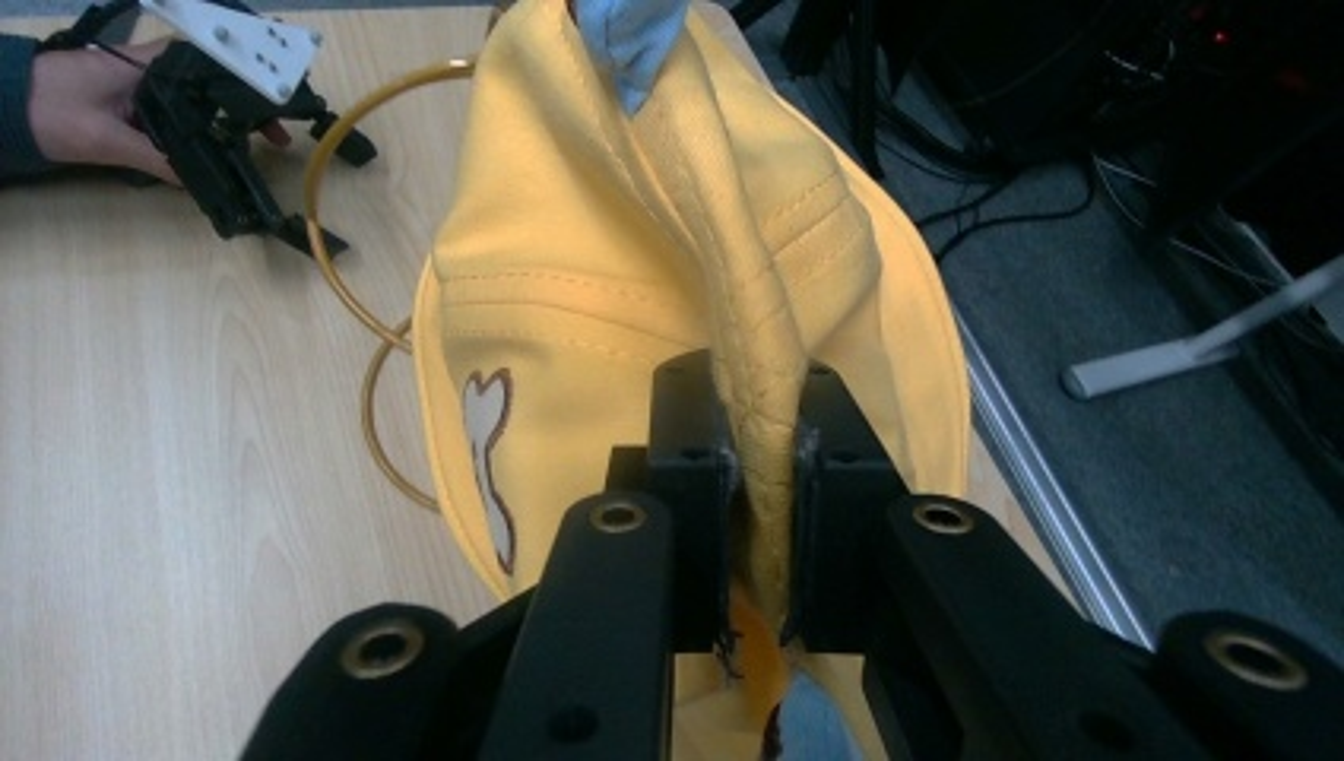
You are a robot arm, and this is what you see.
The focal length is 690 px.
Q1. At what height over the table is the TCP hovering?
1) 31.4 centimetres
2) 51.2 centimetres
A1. 1) 31.4 centimetres

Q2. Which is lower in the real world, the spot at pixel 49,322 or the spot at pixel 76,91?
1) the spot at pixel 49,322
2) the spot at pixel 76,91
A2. 1) the spot at pixel 49,322

